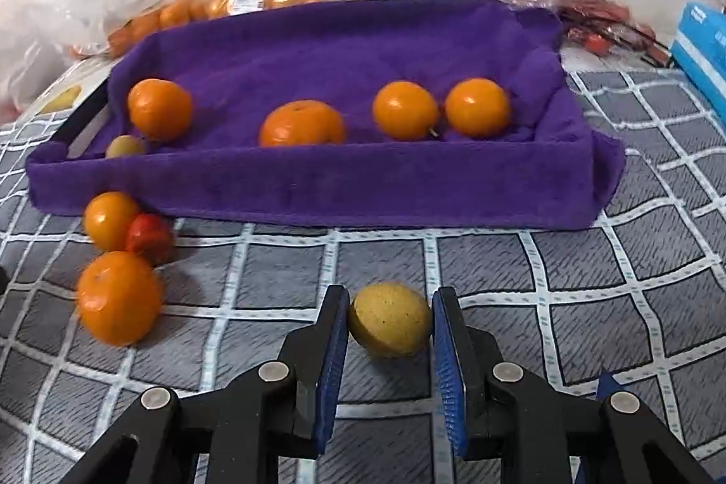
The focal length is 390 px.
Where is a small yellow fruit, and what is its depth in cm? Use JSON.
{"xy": [390, 319], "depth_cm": 10.6}
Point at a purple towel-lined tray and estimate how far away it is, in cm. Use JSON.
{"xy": [320, 186], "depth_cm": 16.3}
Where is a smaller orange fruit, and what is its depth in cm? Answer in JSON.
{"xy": [110, 219], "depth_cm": 15.3}
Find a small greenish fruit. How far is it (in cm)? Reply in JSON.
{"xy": [124, 146], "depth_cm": 18.7}
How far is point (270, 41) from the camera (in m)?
0.310
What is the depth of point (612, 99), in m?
0.233
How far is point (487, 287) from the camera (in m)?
0.145
